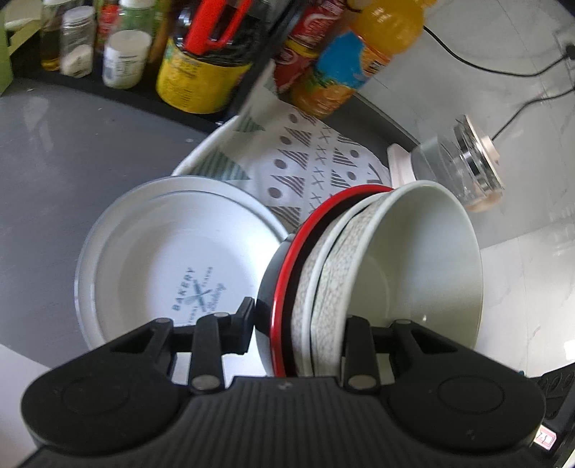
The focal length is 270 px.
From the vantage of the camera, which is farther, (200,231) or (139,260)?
(200,231)

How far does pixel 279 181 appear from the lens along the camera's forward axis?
0.33 meters

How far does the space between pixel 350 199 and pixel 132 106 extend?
0.942 feet

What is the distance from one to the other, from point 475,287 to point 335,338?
13.5 cm

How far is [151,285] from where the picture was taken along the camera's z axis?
0.670ft

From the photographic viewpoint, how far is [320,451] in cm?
3.8

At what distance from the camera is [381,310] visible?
0.639 feet

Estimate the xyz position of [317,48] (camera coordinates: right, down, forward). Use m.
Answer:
(0.048, -0.277, 0.314)

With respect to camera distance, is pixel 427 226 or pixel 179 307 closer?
pixel 427 226

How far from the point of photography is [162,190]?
0.21m

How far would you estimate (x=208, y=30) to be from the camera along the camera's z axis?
0.18 m

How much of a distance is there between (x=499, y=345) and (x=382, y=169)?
917 mm

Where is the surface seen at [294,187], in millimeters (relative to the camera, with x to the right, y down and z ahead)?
(14, -67, 339)

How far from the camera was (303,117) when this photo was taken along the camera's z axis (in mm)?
388

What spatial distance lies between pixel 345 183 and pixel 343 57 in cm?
19.2

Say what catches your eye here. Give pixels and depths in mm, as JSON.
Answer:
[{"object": "yellow tin", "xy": [197, 83], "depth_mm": 229}]

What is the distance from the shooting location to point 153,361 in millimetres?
65

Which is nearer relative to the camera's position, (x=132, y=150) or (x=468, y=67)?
(x=132, y=150)
